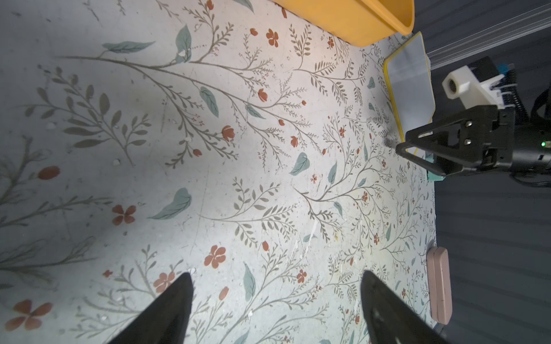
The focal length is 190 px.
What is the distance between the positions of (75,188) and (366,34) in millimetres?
321

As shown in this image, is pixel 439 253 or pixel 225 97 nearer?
pixel 225 97

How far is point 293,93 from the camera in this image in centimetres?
21.2

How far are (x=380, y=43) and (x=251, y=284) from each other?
0.43 meters

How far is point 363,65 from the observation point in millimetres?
316

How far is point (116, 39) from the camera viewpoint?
0.385ft

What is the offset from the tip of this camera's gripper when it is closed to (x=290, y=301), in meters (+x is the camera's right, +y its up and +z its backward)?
(0.016, -0.074, -0.102)

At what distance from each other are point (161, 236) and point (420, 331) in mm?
139

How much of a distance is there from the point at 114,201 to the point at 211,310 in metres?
0.10

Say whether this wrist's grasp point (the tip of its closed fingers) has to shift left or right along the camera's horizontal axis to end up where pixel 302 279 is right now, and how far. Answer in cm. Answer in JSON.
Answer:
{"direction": "right", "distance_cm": 3.0}

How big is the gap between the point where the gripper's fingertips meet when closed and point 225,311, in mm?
89

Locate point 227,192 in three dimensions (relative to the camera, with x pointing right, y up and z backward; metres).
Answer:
(-0.039, -0.016, -0.159)

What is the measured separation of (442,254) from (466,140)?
38.8cm

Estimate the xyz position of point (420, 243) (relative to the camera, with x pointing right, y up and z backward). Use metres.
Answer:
(0.351, -0.161, -0.464)

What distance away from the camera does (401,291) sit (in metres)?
0.38

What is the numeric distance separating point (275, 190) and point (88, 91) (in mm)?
146

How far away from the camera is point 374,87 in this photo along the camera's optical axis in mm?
339

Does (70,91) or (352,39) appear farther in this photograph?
(352,39)

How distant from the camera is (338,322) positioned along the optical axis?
0.25m

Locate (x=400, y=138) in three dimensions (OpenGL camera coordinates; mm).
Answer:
(265, 67, -407)

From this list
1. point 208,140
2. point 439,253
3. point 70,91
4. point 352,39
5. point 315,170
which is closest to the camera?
point 70,91

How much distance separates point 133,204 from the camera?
0.12m

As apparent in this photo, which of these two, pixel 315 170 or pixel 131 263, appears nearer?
pixel 131 263

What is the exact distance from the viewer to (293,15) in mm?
216

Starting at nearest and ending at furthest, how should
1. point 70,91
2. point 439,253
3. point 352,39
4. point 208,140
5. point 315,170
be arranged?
1. point 70,91
2. point 208,140
3. point 315,170
4. point 352,39
5. point 439,253

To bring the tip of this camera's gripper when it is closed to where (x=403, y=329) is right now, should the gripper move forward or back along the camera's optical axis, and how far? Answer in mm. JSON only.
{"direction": "back", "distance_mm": 31}

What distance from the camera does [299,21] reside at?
0.730ft
